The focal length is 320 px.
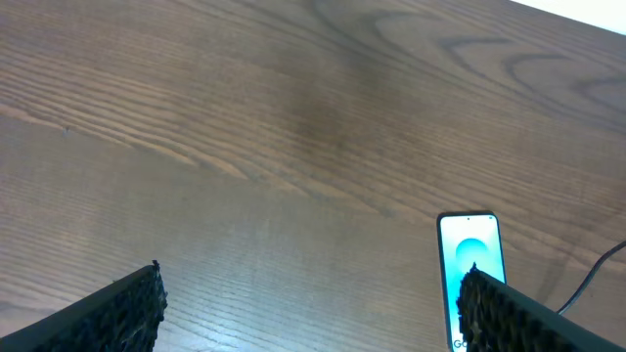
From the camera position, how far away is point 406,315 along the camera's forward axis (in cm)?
36.3

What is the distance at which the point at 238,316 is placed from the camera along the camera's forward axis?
34.5cm

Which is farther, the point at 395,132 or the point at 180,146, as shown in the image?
the point at 395,132

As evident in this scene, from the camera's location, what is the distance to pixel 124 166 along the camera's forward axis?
361mm

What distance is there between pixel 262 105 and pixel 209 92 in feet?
0.216

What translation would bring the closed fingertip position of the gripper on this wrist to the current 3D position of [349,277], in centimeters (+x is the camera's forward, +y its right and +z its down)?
(26.9, 4.0, 8.2)

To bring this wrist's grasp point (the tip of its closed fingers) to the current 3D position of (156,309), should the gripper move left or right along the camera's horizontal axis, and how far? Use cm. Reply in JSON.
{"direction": "left", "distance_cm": 4.8}

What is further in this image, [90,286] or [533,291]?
[533,291]

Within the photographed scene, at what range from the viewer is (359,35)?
1.381 feet

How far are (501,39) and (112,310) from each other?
0.530 meters

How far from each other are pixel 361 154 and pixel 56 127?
357 mm

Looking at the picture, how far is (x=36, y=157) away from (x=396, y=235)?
42.1 centimetres

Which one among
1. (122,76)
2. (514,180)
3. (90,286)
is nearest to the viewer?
(90,286)

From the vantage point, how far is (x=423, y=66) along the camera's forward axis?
0.422 meters

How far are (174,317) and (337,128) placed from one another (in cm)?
28.2

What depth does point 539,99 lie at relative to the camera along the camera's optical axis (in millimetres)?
432

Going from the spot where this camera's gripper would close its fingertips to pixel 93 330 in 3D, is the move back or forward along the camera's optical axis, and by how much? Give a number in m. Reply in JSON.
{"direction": "back", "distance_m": 0.026}

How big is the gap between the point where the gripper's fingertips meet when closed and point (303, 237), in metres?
0.275

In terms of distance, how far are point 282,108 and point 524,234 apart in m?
0.341

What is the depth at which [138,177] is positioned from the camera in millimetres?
361

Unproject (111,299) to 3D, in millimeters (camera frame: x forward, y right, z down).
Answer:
(74, -48, 29)

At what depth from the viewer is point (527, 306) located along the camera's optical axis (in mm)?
72

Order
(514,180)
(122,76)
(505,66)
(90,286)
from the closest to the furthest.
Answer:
1. (90,286)
2. (122,76)
3. (514,180)
4. (505,66)

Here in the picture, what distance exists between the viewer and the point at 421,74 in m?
0.420

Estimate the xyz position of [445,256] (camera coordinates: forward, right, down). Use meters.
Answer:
(0.374, 0.154, 0.095)

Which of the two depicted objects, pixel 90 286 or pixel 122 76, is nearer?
pixel 90 286

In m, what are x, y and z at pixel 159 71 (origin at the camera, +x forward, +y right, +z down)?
(0.385, -0.190, -0.127)
